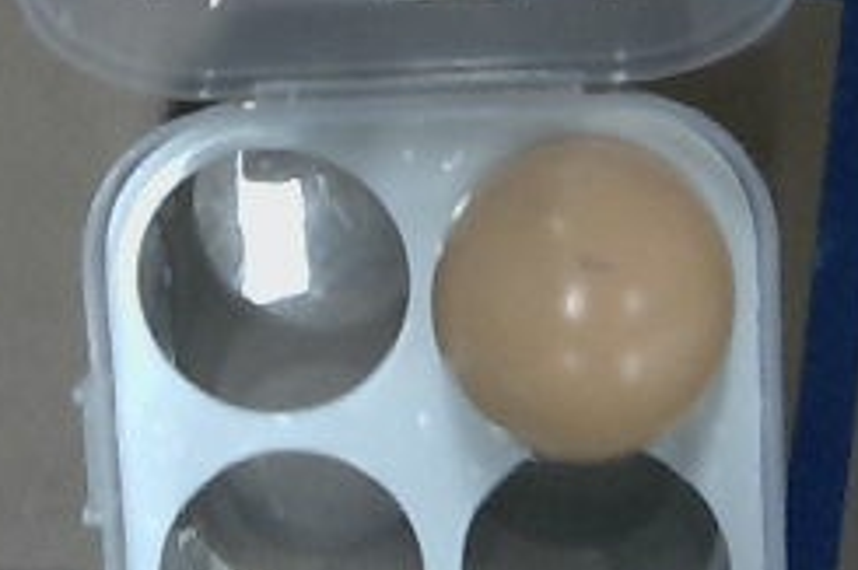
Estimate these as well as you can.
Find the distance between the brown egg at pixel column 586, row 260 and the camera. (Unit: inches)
Maybe 8.4 in.
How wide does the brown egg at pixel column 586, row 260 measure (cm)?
I'd put it at 4.0 cm.
